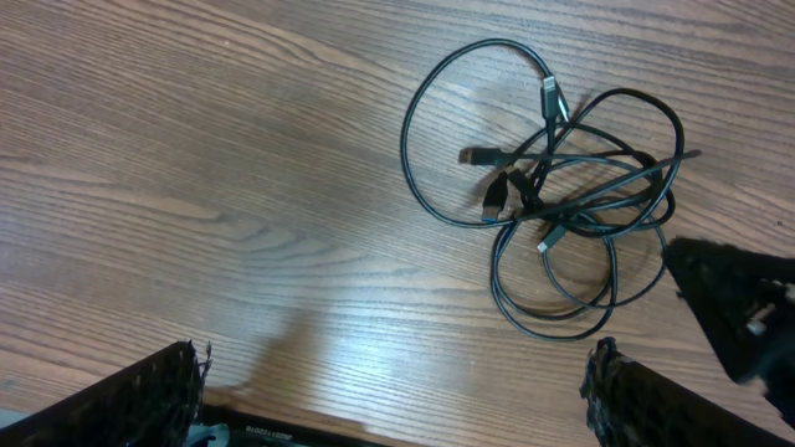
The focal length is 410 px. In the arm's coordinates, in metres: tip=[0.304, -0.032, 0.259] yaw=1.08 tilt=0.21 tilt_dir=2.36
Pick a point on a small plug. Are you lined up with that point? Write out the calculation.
Small plug: pixel (495, 199)
Where the gripper would land: (379, 183)
Error right in the picture ≈ 0.093 m
Error up in the picture ≈ -0.007 m
Picture right, in the arm's axes = (cos(yaw), sin(yaw)) = (cos(1.08), sin(1.08)) = (0.471, 0.882)
Picture up, in the arm's axes = (-sin(yaw), cos(yaw)) = (-0.882, 0.471)
Move = error right × picture right + error up × picture up = 0.093 × (0.471, 0.882) + (-0.007) × (-0.882, 0.471) = (0.050, 0.079) m
Target = tip + move = (0.304, -0.032) + (0.050, 0.079) = (0.354, 0.047) m
Length of the move = √(0.050² + 0.079²) = 0.093 m
Lined up (within 0.02 m)? 0.093 ≥ 0.02, so no
